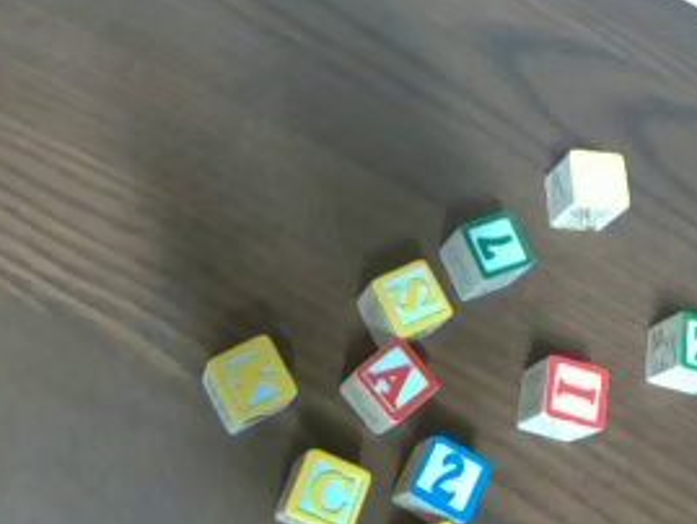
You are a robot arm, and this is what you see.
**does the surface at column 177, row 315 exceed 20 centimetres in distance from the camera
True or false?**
True

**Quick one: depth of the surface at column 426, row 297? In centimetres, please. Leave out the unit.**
39.2

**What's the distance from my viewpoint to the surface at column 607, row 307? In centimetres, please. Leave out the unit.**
44.9

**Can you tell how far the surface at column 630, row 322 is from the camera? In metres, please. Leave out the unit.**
0.449

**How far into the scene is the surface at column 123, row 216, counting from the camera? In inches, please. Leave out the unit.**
15.9

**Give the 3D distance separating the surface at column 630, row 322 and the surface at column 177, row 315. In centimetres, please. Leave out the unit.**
23.6

